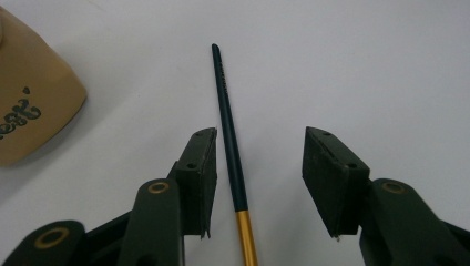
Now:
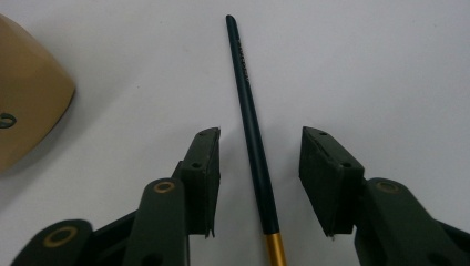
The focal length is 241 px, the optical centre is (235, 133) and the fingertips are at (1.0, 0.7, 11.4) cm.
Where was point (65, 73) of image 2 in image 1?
[81, 83]
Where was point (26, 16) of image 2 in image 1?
[53, 39]
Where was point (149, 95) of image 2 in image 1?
[147, 103]
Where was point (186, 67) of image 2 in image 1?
[179, 81]
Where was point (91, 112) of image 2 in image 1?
[98, 114]
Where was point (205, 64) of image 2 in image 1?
[194, 80]
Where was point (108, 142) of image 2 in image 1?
[110, 139]
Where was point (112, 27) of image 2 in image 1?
[121, 50]
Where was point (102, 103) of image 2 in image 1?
[108, 108]
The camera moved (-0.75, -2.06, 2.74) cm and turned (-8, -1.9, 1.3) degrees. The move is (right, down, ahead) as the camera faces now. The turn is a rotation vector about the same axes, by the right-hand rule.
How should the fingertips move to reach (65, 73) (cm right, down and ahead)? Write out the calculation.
Match in image 1: (81, 83)
Lens distortion: small
Corrected for the turn = (81, 83) rotated by (8, 1.9, -1.3) degrees = (85, 52)
Parallax in y = 52 - 73 = -21 px
Pixels from centre = 52 - 133 = -81 px
Depth = (focal length × move down - pixels from centre × move ahead) / parallax = (241 × (-2.06) - (-81) × 2.74) / (-21) = (-496.46 - (-221.94)) / (-21) = -274.52 / (-21) = 13.1 cm
Right of the camera = (x - centre x) × depth / focal length = (65 - 235) × 13.1 / 241 = -9.2 cm
Down from the camera = (y - centre y) × depth / focal length = (73 - 133) × 13.1 / 241 = -3.3 cm
From the fingertips = (right, down, depth) - fingertips = (-9.2, -3.3, 13.1) - (1.0, 0.7, 11.4) = (-10.2, -4.0, 1.7) cm
If I closed now, would that point be between the fingertips? no
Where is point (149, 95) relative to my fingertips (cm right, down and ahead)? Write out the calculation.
Match in image 1: (147, 103)
Lens distortion: small
Corrected for the turn = (147, 103) rotated by (8, 1.9, -1.3) degrees = (153, 71)
Parallax in y = 71 - 95 = -24 px
Pixels from centre = 71 - 133 = -62 px
Depth = (focal length × move down - pixels from centre × move ahead) / parallax = (241 × (-2.06) - (-62) × 2.74) / (-24) = (-496.46 - (-169.88)) / (-24) = -326.58 / (-24) = 13.6 cm
Right of the camera = (x - centre x) × depth / focal length = (149 - 235) × 13.6 / 241 = -4.9 cm
Down from the camera = (y - centre y) × depth / focal length = (95 - 133) × 13.6 / 241 = -2.1 cm
From the fingertips = (right, down, depth) - fingertips = (-4.9, -2.1, 13.6) - (1.0, 0.7, 11.4) = (-5.9, -2.8, 2.2) cm
If I closed now, would that point be between the fingertips? no
